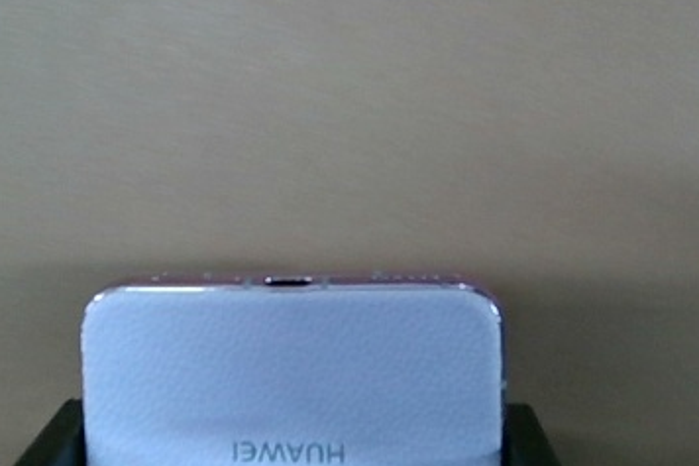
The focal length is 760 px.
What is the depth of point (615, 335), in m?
0.191
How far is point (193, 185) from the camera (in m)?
0.187
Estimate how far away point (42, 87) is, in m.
0.186
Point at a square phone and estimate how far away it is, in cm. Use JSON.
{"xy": [293, 435], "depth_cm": 12.9}
